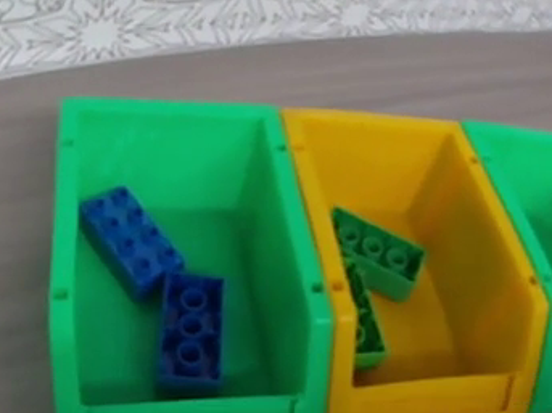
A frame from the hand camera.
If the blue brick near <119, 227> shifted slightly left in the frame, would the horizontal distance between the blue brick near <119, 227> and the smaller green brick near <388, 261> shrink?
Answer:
No.
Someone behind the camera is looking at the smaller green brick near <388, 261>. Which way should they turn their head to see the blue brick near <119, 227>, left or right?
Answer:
Left.
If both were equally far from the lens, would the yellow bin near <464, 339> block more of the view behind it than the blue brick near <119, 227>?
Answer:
Yes.
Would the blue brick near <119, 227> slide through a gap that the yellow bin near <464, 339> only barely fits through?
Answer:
Yes.
